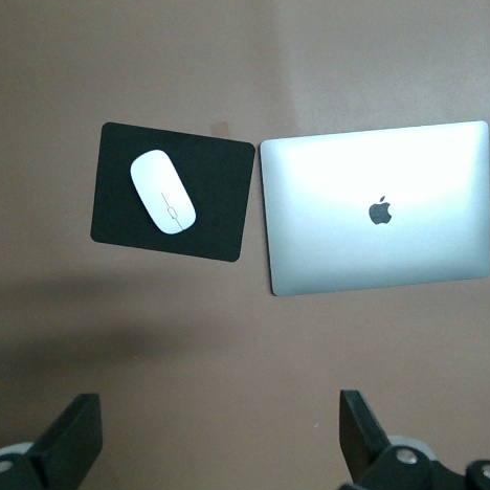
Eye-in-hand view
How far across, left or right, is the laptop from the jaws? For the laptop: 18.4 centimetres to the right.
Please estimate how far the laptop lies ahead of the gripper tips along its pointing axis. 38.9 centimetres along the approach axis.
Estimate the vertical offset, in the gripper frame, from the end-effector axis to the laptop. Shift 8.0 centimetres up to line up.
